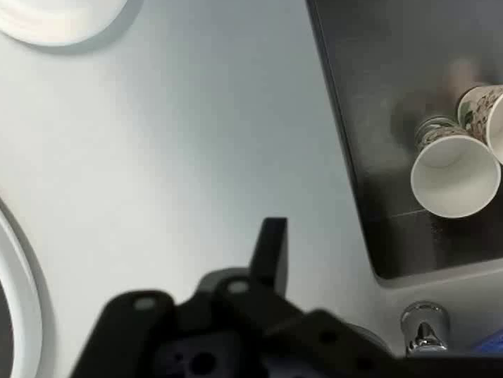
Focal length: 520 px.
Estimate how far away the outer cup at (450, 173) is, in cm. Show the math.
Physical span: about 9.0 cm
Opposite edges: (418, 150), (489, 201)
Span in pixels = sqrt((489 - 418)^2 + (201 - 150)^2) = 87 px
Distance from the camera = focal length * physical span / span in pixels = 520 * 9.0 / 87 = 53.8 cm
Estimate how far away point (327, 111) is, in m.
0.44
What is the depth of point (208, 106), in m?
0.44
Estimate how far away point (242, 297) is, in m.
0.11
